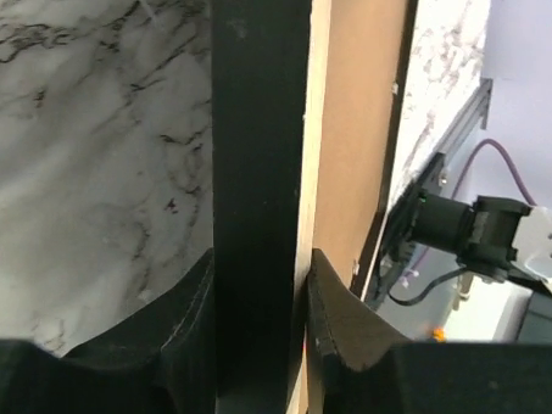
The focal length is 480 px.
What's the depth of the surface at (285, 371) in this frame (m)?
0.119 m
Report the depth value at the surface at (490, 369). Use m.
0.033 m
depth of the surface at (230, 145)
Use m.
0.103 m
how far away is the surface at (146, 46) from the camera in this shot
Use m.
0.195 m
